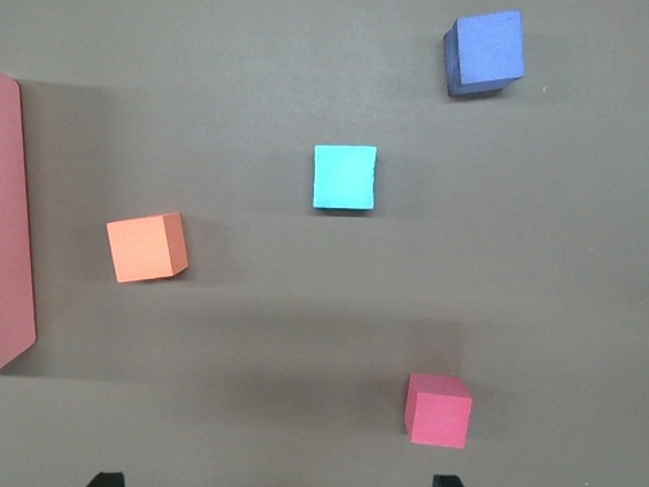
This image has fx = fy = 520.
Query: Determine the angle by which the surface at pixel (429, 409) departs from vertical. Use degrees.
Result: 87
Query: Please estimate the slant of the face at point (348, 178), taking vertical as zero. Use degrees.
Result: 87
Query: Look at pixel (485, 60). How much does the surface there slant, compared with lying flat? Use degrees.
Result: 6
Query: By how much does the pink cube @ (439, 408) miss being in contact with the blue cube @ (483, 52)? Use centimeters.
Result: 30
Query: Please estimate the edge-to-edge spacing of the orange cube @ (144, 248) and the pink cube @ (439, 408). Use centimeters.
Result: 27
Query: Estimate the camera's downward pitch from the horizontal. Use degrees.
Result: 83
